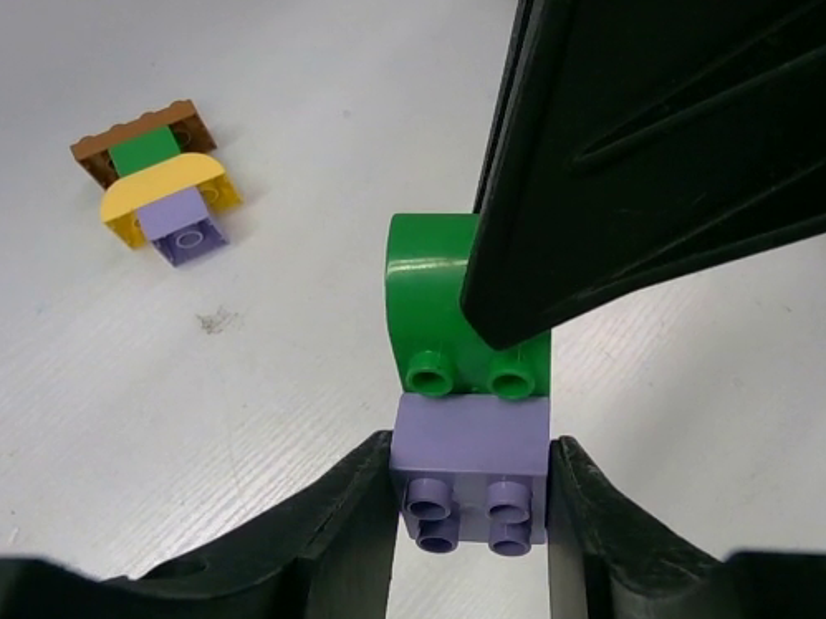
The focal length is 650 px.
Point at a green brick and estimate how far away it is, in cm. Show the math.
Location: (154, 146)
Edges: (115, 163), (174, 138)
Size in pixels = √((174 − 115)² + (163 − 138)²) = 64 px
Actual size ≈ 3.1 cm
Distance = focal length × actual size / size in pixels = 650 × 3.1 / 64 = 31.5 cm
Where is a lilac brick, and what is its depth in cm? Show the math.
Location: (470, 455)
Edges: (392, 471), (546, 476)
Size in pixels = √((546 − 392)² + (476 − 471)²) = 154 px
Actual size ≈ 3.0 cm
Distance = focal length × actual size / size in pixels = 650 × 3.0 / 154 = 12.7 cm
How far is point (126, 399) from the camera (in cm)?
31.7
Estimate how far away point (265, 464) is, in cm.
31.3
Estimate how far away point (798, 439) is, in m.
0.331
